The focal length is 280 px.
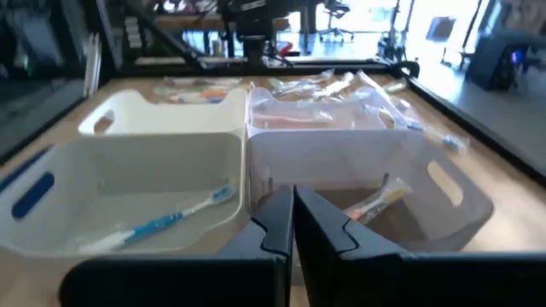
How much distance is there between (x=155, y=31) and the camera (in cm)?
64.8

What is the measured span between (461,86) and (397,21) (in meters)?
1.285

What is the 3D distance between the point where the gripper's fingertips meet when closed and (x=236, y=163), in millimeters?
214

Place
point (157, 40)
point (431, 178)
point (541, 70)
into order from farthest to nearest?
point (541, 70) > point (157, 40) > point (431, 178)

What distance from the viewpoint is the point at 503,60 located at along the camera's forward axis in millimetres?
2706

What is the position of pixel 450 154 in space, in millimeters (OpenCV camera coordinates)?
(277, 3, 426)

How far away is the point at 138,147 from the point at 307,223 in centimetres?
28.2

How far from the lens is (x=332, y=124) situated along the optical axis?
18.92 inches

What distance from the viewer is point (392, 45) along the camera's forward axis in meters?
3.060

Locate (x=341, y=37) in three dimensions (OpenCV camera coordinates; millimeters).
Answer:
(957, -1569, 3752)

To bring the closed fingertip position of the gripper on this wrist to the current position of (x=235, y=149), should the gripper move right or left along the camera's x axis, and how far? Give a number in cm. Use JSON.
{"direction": "left", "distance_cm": 5.0}

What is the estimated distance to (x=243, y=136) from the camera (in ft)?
0.996

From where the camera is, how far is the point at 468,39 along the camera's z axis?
3426 mm

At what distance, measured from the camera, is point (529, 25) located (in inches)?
106.43

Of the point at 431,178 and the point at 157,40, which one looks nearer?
the point at 431,178

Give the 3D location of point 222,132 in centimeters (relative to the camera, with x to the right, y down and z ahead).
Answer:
(-5.4, -2.3, 30.9)

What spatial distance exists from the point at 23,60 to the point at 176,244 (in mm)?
745

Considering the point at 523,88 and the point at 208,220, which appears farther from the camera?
the point at 523,88

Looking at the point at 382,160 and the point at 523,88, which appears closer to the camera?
the point at 382,160

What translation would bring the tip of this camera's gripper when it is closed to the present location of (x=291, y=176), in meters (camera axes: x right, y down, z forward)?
(0.014, 0.010, 0.230)

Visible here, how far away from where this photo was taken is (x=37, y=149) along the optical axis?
0.427 m

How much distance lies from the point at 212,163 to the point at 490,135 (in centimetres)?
44.6

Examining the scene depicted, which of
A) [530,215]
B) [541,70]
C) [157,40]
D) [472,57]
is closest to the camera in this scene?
[530,215]

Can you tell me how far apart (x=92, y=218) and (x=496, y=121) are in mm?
2921

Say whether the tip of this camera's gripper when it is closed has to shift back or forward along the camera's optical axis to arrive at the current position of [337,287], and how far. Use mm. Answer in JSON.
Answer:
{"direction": "back", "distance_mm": 50}

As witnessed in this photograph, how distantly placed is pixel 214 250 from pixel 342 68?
2.106 feet

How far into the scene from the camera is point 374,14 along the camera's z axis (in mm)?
3682
